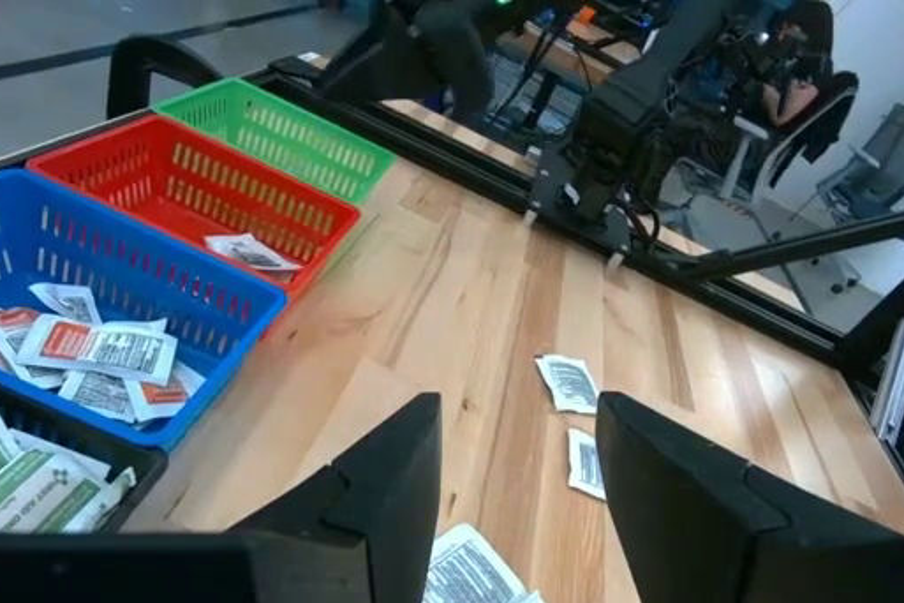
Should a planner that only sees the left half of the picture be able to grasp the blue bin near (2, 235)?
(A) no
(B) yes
(B) yes
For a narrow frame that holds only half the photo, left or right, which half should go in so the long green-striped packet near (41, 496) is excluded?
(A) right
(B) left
(A) right
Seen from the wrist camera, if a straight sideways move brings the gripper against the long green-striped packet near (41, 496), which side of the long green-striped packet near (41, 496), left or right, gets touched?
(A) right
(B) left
(A) right
